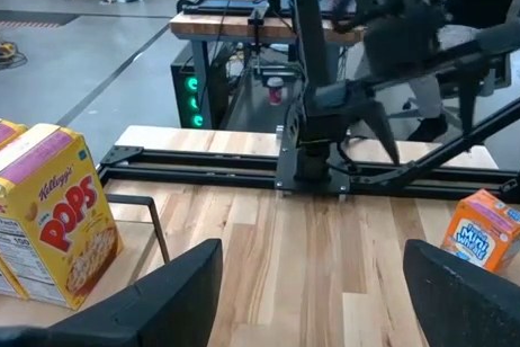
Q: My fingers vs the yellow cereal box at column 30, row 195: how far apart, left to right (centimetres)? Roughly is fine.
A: 17 cm left
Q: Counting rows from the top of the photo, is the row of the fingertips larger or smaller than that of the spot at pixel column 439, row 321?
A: smaller
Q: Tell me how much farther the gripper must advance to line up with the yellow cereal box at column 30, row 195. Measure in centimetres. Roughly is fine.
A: 12 cm
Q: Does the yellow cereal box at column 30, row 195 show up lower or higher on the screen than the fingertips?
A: higher
